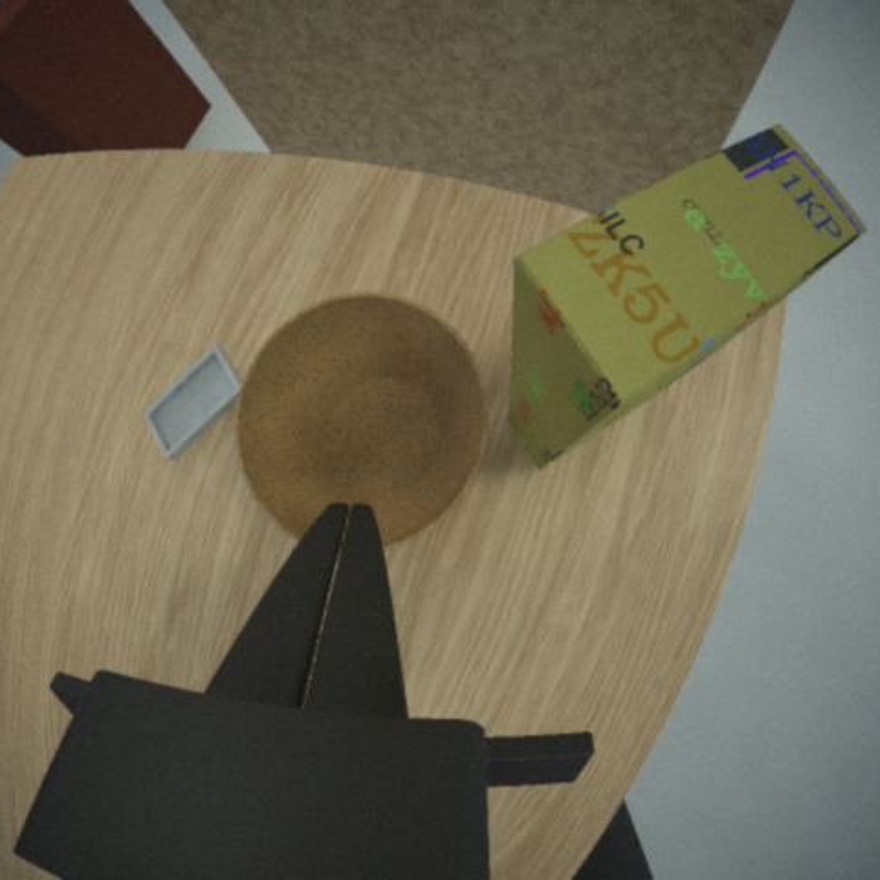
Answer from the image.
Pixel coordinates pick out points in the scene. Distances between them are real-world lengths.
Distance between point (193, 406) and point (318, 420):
9.3 centimeters
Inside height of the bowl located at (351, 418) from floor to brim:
5.6 centimeters
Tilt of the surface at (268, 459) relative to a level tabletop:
70 degrees
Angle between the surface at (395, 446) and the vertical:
90 degrees
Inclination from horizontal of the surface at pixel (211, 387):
0 degrees
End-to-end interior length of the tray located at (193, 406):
6.3 centimeters
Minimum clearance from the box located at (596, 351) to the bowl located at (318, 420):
0.9 centimeters
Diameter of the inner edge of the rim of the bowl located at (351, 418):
11.4 centimeters
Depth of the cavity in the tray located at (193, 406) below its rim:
0.8 centimeters
